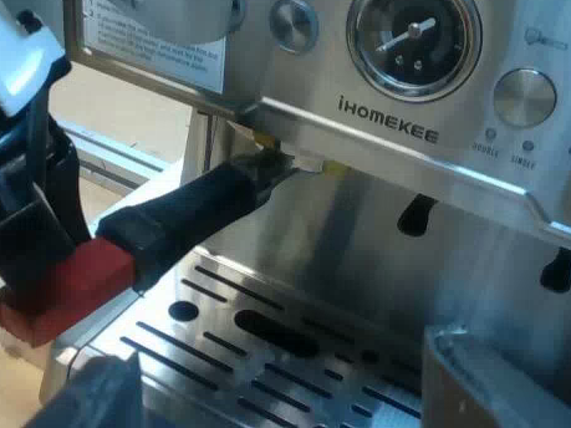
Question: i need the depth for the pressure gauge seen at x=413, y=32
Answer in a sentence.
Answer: The depth of the pressure gauge seen at x=413, y=32 is 10.4in.

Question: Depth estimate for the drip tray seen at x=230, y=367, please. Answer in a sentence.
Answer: From where the picture was taken, the drip tray seen at x=230, y=367 is about 16.8in away.

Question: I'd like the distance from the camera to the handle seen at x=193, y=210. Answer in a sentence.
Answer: In this image, the depth of the handle seen at x=193, y=210 is roughly 11.9in.

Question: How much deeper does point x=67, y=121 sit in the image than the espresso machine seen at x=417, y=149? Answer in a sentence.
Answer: Relative to the camera, point x=67, y=121 is deeper than the espresso machine seen at x=417, y=149 by 18.0in.

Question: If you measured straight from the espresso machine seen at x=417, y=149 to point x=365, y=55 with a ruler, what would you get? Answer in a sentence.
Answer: Measured point to point, the espresso machine seen at x=417, y=149 and point x=365, y=55 are 1.5in apart.

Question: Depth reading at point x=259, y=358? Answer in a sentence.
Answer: The camera sees point x=259, y=358 at a depth of 17.2in.

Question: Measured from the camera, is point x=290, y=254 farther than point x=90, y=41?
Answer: yes

